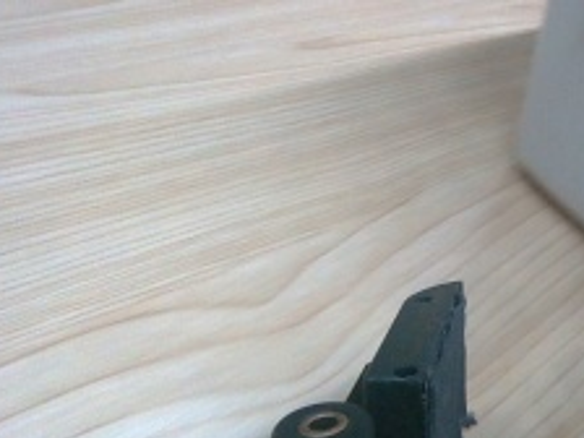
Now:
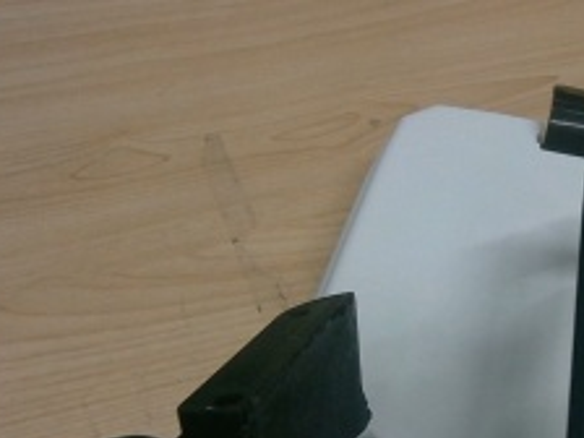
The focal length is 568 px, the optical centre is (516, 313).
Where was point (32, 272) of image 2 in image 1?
out of view
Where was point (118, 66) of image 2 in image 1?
out of view
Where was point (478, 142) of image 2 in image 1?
out of view
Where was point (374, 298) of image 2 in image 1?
out of view
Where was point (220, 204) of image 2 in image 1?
out of view
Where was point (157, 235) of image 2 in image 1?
out of view
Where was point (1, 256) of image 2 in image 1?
out of view
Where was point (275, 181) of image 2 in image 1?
out of view
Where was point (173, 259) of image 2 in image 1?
out of view
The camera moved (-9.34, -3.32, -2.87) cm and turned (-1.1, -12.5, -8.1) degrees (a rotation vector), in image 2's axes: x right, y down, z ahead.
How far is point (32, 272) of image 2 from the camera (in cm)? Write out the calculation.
In image 1: out of view, so can't triangulate
Estimated depth ≈ 17.8 cm
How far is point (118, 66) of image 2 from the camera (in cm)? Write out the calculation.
In image 1: out of view, so can't triangulate
Estimated depth ≈ 23.9 cm
